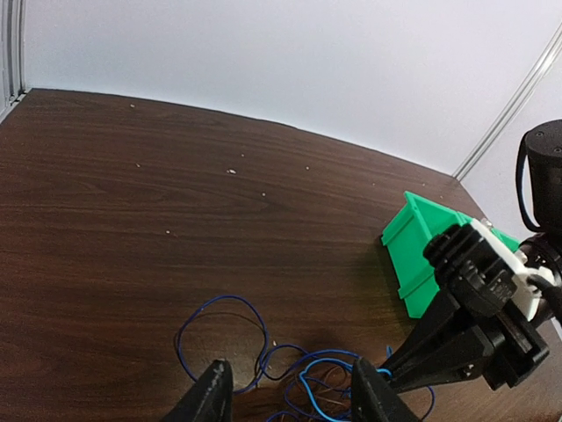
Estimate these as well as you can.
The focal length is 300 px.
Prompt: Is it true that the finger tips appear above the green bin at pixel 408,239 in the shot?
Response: No.

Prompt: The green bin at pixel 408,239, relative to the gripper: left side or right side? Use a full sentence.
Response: Relative to the end effector, the green bin at pixel 408,239 falls on the right.

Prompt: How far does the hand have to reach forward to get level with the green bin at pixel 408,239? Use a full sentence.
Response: The fingertips would draw level with the green bin at pixel 408,239 after a forward move of 27.0 centimeters.

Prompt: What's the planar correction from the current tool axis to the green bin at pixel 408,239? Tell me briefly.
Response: Move 15.8 centimeters to the right and 9.3 centimeters down.

